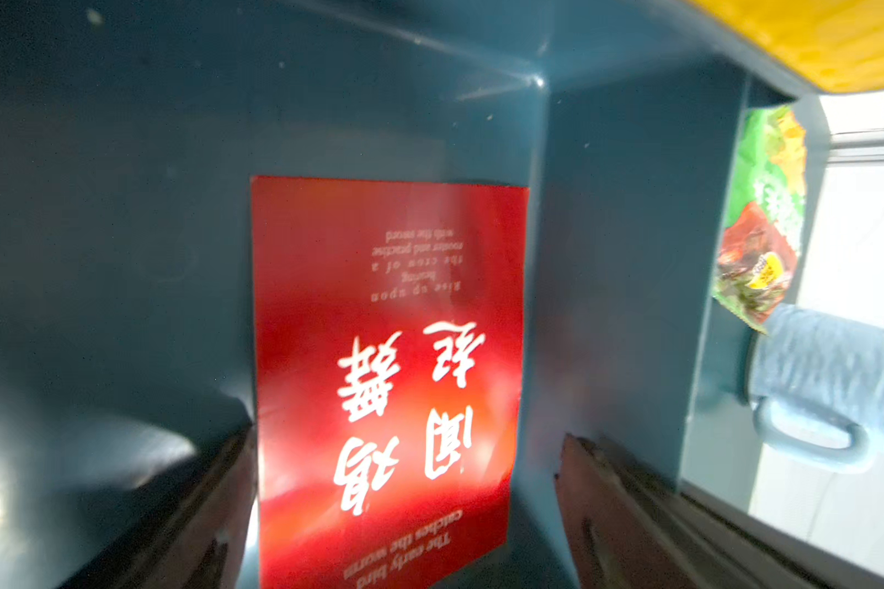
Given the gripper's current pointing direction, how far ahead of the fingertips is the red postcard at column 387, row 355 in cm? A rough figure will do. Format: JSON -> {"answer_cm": 2}
